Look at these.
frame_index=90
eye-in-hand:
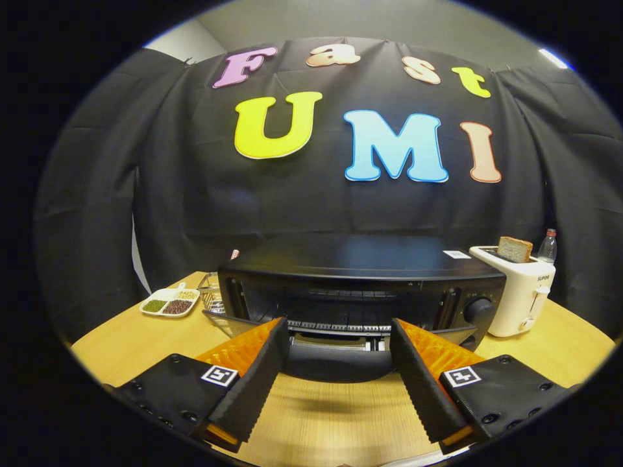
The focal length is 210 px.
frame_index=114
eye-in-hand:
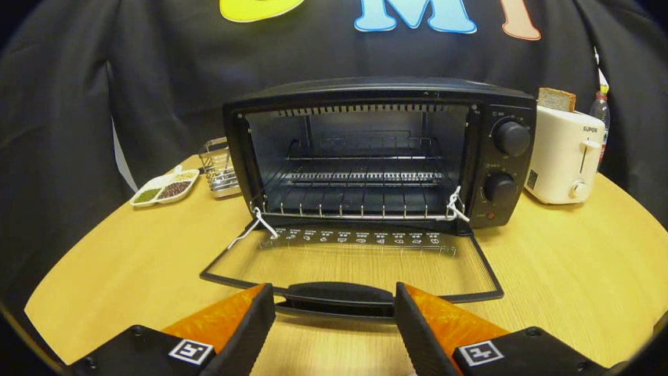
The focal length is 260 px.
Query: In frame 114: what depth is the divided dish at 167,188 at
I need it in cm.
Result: 48.6 centimetres
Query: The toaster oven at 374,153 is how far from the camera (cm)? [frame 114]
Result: 44.6 centimetres
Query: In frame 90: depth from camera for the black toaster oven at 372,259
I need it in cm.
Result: 24.2 centimetres
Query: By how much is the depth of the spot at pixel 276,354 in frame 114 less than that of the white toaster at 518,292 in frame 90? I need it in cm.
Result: 4.3 centimetres
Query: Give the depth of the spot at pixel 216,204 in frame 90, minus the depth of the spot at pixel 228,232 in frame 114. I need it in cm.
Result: 33.9 centimetres
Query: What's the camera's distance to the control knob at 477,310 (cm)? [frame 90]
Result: 15.5 centimetres
